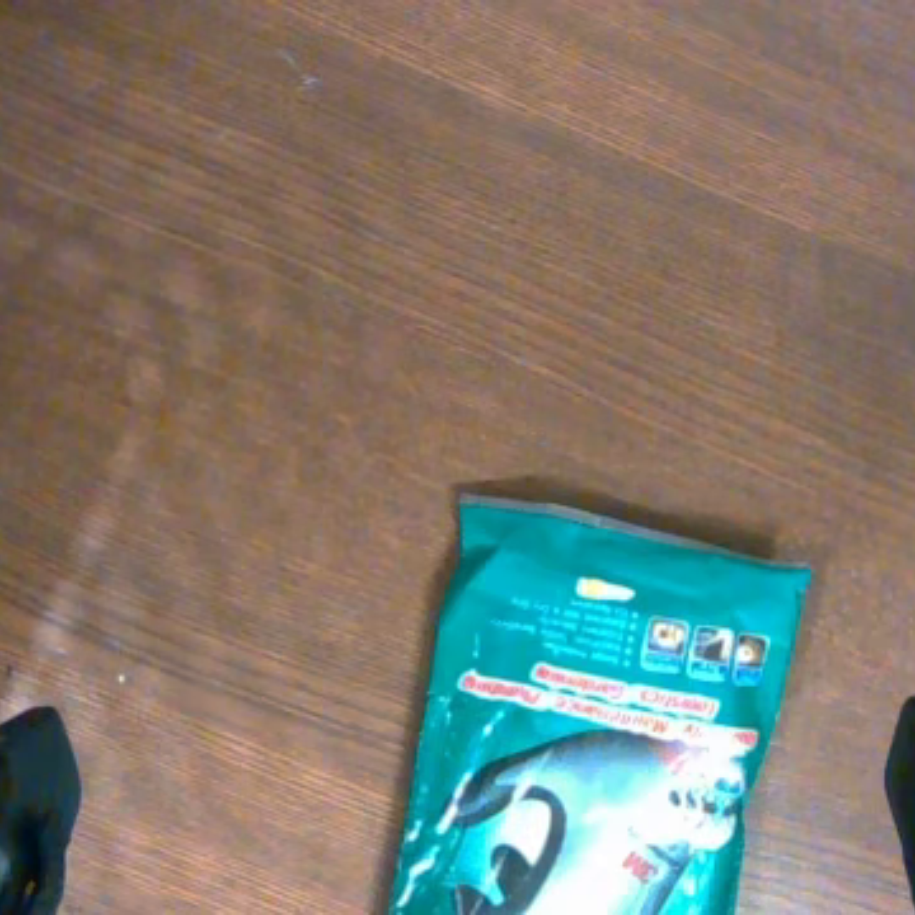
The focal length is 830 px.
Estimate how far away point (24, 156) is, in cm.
34.1
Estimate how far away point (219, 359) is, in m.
0.34
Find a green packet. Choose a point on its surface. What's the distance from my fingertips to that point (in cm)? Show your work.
Where the fingertips would meet: at (480, 750), depth ≈ 9.5 cm
Green packet: at (618, 626), depth ≈ 31.3 cm
Forward = object depth − fingertip depth = 31.3 − 9.5 = 21.8 cm
Right of the fingertips ≈ 5.0 cm
Down from the fingertips ≈ 3.0 cm
Total distance = √(forward² + right² + down²) = √(21.8² + 5.0² + 3.0²) = 22.6 cm
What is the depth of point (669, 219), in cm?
35.3
